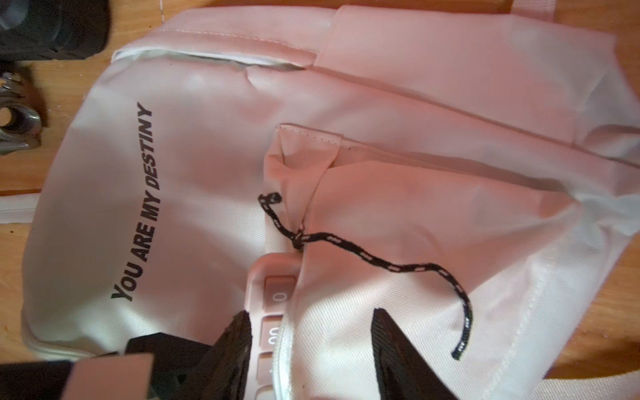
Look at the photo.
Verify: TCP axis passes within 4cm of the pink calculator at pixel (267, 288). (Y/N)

Y

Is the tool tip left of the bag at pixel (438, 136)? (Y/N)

Y

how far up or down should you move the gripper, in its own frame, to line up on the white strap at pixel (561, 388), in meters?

The gripper should go 0.093m down.

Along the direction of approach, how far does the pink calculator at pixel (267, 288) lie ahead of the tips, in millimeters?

Around 16mm to go.

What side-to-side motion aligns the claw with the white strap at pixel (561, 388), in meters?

It's 0.171m right.

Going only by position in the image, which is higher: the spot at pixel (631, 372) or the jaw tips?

In the image, the jaw tips appear higher than the spot at pixel (631, 372).

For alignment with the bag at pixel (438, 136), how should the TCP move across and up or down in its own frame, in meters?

Go 0.079m right and 0.055m up.

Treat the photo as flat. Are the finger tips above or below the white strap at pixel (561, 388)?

The finger tips appear above the white strap at pixel (561, 388) in the photo.

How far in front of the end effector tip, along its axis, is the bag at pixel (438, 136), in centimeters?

I'd say 7.4cm.

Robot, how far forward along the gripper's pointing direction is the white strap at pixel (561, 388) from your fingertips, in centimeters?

1.8cm more.

